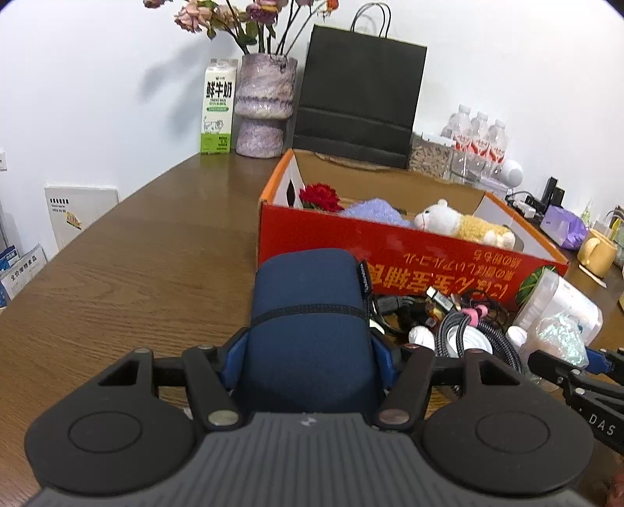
true distance the black bag at pixel 359,94 to the navy pouch at pixel 308,312 ... 58 cm.
deeper object, the black bag at pixel 359,94 vs the brown wooden table at pixel 148,265 ... The black bag.
the vase at pixel 263,105 depth value ... 56 cm.
the milk carton at pixel 218,111 distance from viewpoint ... 59 cm.
farther object (the red box at pixel 390,250 | the navy pouch at pixel 308,312) ... The red box.
point 113,213 depth estimate ... 33 cm.
